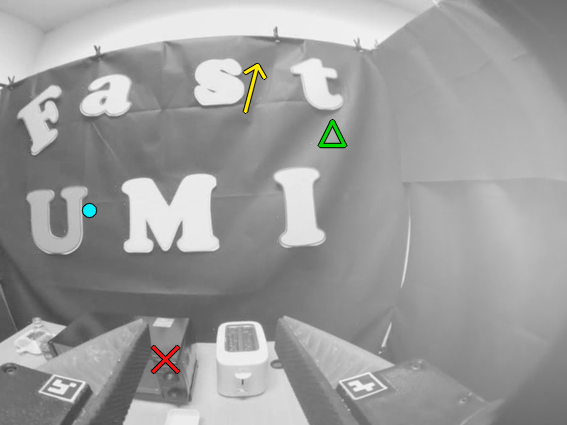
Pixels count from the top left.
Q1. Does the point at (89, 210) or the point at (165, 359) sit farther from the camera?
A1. point at (89, 210)

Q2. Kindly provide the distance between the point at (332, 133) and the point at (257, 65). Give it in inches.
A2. 17.4

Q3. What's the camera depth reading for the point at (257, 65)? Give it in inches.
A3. 35.9

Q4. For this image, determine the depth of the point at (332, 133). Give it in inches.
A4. 37.0

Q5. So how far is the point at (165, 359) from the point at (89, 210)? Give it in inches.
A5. 27.3

